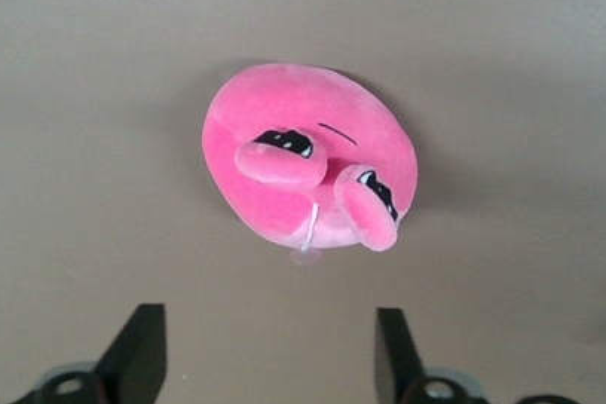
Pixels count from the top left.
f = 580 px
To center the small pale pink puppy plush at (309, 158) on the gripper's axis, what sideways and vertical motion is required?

1.2 cm right, then 3.2 cm up.

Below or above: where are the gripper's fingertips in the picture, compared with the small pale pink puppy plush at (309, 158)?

Below.

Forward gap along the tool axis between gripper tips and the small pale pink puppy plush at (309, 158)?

22.2 cm.

